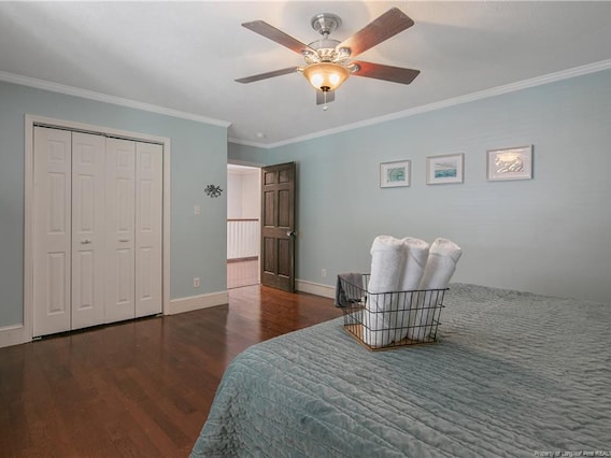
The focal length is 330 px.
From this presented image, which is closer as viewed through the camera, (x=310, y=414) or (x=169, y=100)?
(x=310, y=414)

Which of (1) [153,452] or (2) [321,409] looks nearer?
(2) [321,409]

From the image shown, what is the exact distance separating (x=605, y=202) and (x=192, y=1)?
350 centimetres

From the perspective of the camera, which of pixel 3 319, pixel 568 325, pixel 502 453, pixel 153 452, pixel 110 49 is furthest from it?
pixel 3 319

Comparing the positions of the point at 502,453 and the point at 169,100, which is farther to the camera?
the point at 169,100

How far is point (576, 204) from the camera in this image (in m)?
2.93

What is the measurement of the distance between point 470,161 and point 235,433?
11.5 ft

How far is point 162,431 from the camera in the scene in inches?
74.1

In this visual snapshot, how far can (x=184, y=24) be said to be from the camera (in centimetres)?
222

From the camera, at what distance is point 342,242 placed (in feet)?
15.7

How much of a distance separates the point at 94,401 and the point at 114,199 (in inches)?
87.4

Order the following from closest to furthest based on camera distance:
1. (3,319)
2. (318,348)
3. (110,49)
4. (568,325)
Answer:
(318,348) → (568,325) → (110,49) → (3,319)

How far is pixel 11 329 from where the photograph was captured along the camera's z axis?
3.07m

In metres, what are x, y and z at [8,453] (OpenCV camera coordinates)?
(-1.53, 1.15, 1.71)

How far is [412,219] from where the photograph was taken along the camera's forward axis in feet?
13.2

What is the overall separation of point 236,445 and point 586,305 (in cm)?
170

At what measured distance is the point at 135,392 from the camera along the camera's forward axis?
2.28 m

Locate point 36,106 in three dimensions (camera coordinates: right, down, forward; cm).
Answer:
(-258, -117, 319)

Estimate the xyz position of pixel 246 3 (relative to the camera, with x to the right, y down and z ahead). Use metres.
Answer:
(-0.36, -1.37, 2.02)

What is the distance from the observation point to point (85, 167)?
3.49 m

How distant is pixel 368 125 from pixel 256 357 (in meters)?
3.98

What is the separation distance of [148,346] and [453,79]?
3.76 metres

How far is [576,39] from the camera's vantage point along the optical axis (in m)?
2.40
